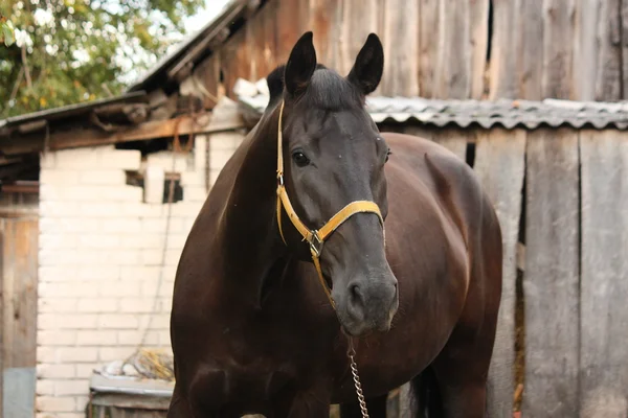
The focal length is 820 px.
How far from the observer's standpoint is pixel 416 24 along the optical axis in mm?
6500

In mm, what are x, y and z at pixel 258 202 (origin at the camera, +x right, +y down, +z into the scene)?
(-190, -23, 2791)

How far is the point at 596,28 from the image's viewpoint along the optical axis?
651 cm

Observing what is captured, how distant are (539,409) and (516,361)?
1.65 ft

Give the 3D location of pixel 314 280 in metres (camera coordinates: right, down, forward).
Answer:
(0.00, 0.26, 2.94)

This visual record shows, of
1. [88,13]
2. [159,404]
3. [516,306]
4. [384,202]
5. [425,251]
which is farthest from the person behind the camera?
[88,13]

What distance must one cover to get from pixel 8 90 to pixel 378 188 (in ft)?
32.1

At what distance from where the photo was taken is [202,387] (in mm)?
2957

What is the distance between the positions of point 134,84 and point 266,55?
3.47 feet

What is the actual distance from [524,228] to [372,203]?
370cm

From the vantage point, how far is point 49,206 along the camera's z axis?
621cm

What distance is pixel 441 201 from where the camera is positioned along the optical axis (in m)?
4.23

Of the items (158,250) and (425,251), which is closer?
(425,251)

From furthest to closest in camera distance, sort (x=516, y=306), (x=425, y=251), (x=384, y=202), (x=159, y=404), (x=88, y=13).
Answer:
(x=88, y=13) → (x=516, y=306) → (x=159, y=404) → (x=425, y=251) → (x=384, y=202)

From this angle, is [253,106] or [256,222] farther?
[253,106]

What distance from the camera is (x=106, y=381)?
532 centimetres

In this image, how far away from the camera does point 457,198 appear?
4.30 m

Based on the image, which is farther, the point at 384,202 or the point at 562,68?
the point at 562,68

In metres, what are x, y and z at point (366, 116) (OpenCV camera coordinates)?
(0.16, -0.29, 2.53)

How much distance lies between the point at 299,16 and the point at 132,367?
2.97 metres

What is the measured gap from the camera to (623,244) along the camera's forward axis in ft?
18.8

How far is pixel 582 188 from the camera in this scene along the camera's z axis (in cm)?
573

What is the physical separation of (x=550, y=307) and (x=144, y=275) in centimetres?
302
